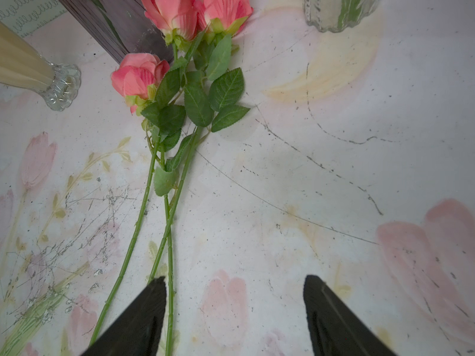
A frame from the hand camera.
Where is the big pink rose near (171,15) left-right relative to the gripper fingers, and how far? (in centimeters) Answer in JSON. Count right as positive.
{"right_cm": -7.3}
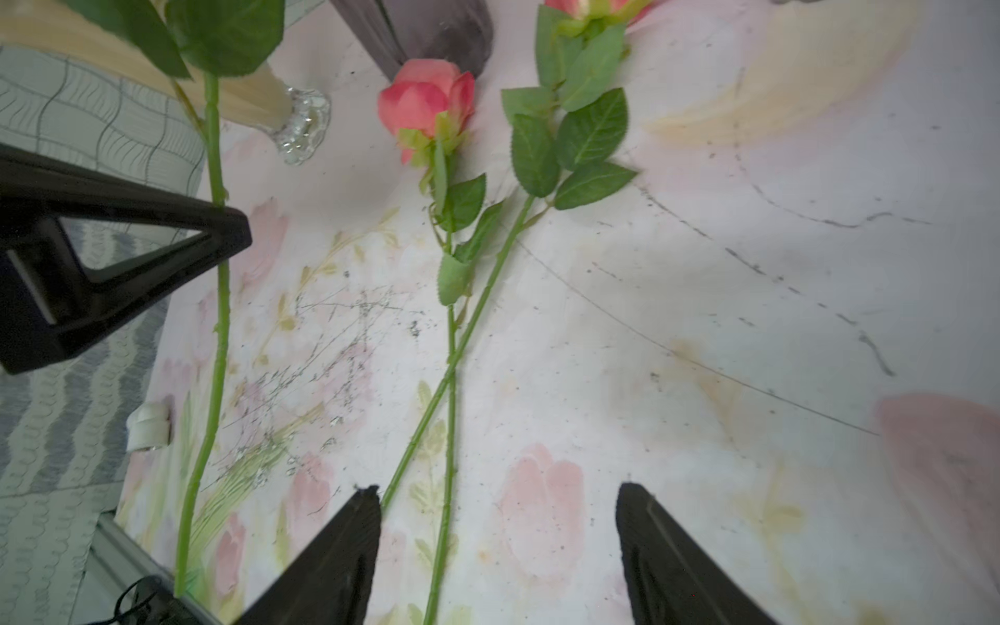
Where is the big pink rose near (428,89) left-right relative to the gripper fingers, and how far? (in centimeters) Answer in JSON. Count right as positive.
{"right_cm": -5.1}
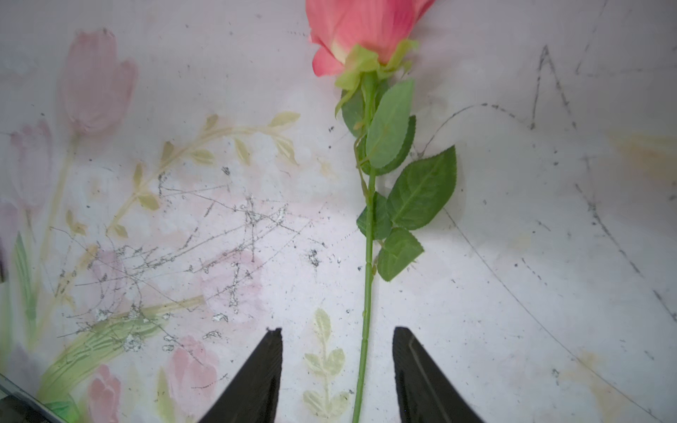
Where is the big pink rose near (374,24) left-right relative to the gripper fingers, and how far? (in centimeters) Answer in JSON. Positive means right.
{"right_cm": 2.1}
